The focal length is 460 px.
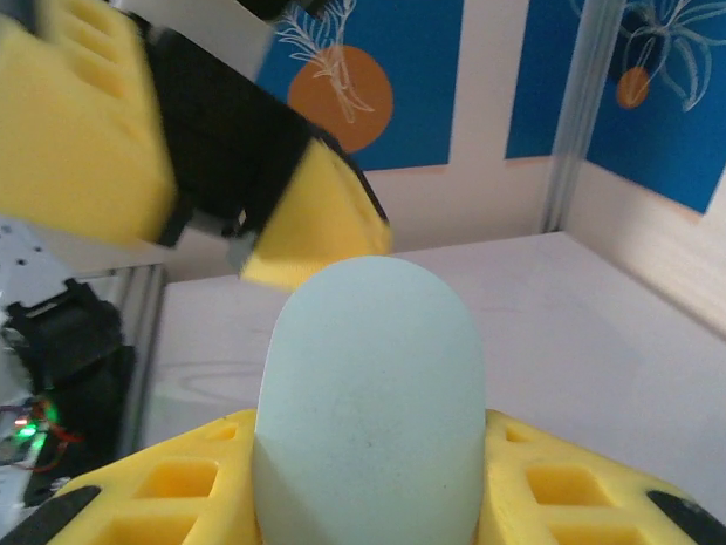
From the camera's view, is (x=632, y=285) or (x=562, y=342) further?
(x=632, y=285)

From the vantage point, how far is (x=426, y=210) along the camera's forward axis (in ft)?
2.706

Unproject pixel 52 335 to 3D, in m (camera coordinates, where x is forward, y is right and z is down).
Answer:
(0.382, -0.260, 0.053)

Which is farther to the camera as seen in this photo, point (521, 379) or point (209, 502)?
point (521, 379)

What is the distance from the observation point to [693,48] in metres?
0.605

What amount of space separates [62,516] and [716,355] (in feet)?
2.293

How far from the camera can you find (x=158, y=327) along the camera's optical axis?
607 millimetres

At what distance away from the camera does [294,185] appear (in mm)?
147

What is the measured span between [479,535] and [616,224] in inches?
32.55

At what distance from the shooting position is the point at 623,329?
606 millimetres

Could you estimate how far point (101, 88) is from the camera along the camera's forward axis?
0.287 feet

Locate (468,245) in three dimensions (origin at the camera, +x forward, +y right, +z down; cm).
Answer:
(81.0, 18.7, -4.7)

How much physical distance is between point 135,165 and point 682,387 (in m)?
0.613

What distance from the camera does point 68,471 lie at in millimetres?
412

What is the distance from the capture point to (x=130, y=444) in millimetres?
447

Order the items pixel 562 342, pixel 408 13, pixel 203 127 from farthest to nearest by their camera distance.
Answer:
pixel 408 13, pixel 562 342, pixel 203 127

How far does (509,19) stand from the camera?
0.693m

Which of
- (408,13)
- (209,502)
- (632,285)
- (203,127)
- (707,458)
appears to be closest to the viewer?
(209,502)

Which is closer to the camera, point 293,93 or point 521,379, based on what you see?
point 521,379

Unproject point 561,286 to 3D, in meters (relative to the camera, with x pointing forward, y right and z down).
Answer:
(0.699, 0.303, 0.021)

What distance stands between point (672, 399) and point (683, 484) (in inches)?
4.54

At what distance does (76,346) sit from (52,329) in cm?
2.6
